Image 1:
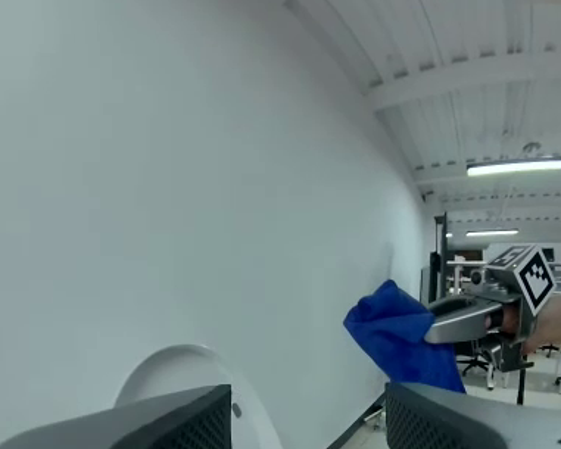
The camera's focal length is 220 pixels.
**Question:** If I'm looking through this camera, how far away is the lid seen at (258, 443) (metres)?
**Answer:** 0.40

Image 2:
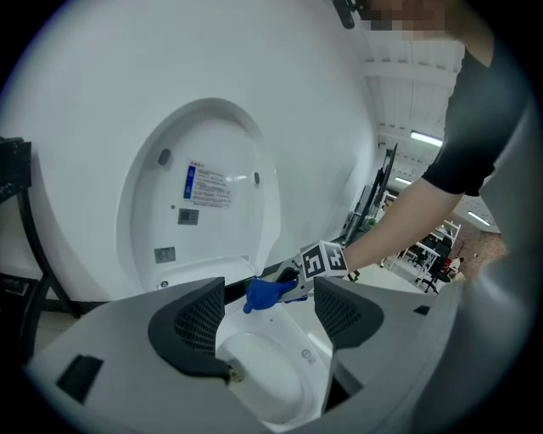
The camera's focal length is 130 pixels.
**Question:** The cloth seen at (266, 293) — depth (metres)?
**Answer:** 0.29

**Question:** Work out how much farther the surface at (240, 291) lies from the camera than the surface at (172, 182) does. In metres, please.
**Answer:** 0.12

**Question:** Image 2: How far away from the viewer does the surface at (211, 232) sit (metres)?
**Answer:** 0.35

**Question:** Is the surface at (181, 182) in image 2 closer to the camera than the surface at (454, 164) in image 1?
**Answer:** yes

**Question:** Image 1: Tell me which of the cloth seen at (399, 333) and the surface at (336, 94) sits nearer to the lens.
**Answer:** cloth seen at (399, 333)

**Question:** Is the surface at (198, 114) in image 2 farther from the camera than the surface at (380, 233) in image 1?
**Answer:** no

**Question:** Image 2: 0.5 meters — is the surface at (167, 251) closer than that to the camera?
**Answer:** yes

